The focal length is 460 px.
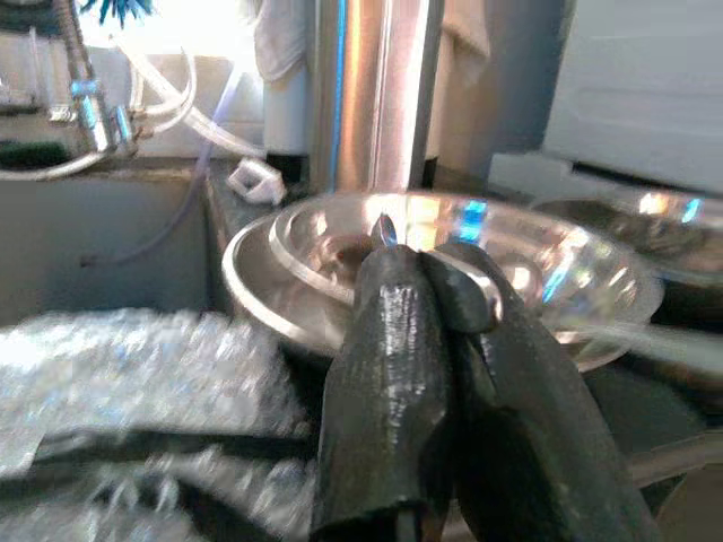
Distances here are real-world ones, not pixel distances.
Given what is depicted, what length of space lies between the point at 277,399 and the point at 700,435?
155 mm

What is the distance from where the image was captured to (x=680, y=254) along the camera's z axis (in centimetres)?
28.3

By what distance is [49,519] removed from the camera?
93 millimetres

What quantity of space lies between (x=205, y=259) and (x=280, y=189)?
0.679ft

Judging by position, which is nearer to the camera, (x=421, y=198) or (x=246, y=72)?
(x=421, y=198)

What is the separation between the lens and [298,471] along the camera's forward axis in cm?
12.4

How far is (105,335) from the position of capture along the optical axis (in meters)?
0.14

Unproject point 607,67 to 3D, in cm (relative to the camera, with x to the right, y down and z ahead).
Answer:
(25.8, -20.2, 46.6)

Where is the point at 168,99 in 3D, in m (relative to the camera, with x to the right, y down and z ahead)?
(-0.199, -0.170, 0.474)

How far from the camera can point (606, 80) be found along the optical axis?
468 mm

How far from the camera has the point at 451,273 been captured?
0.07 meters

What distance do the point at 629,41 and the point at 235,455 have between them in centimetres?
51.7

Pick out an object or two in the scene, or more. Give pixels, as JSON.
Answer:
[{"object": "thin metal utensil", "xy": [383, 232]}]

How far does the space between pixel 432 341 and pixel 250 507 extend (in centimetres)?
7.7

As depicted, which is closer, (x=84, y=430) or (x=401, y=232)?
(x=84, y=430)

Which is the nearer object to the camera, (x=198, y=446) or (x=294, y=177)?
(x=198, y=446)

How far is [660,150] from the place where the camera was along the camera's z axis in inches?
16.54

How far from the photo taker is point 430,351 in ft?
0.20
